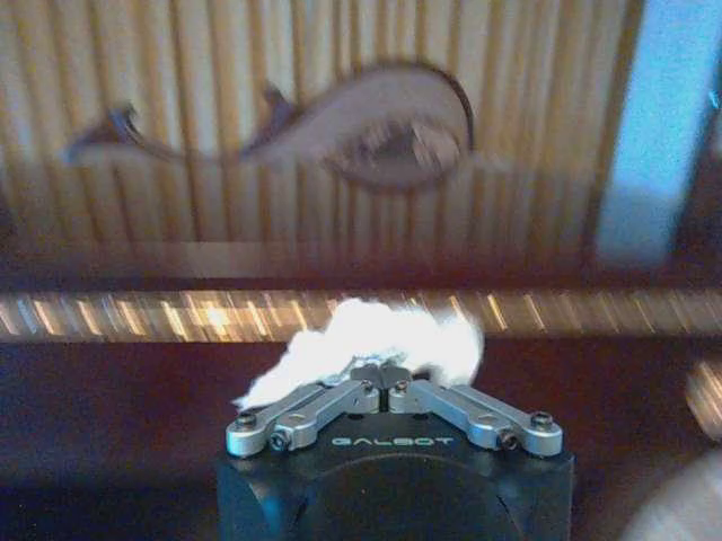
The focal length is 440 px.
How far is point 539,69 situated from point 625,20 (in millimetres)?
448

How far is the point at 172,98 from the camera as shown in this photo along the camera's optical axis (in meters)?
2.155

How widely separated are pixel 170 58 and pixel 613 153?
7.556ft

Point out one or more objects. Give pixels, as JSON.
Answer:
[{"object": "white wad", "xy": [385, 338]}]

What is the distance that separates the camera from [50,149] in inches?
87.38

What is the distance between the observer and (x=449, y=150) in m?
1.549

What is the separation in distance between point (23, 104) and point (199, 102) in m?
0.842

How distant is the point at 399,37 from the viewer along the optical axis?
217.1 centimetres

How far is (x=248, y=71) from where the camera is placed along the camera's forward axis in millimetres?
2145

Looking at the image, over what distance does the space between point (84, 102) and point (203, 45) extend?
0.654 m

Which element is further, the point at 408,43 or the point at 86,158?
the point at 408,43

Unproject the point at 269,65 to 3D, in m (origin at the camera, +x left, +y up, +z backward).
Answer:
(0.423, 1.012, -2.129)

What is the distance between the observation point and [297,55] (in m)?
2.118

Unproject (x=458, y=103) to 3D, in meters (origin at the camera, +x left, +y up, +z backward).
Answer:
(-0.404, 0.678, -1.740)

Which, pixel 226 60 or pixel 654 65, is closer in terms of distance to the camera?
pixel 654 65

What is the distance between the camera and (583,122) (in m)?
2.356

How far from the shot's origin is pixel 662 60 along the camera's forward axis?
1716 millimetres
